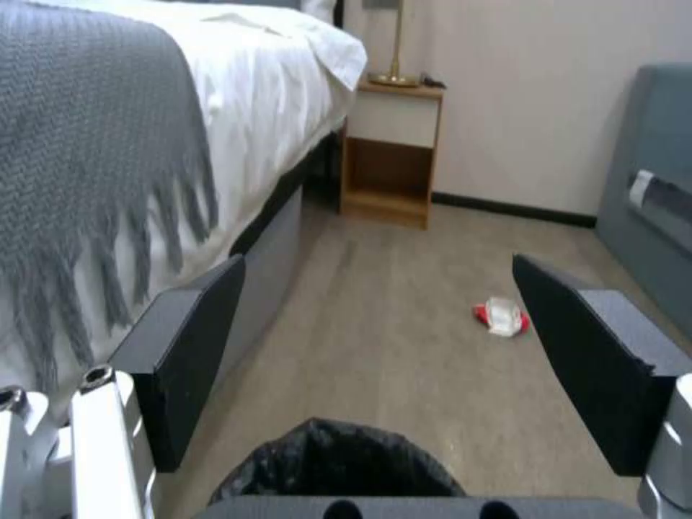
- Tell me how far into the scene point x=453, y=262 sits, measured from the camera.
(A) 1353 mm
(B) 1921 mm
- A
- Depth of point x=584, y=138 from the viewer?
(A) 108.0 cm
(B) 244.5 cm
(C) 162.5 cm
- C
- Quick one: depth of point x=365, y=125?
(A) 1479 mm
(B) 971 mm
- A
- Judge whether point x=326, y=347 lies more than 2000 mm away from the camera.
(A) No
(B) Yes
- A
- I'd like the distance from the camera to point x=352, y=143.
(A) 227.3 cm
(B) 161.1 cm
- B
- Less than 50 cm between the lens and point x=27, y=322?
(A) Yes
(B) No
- A
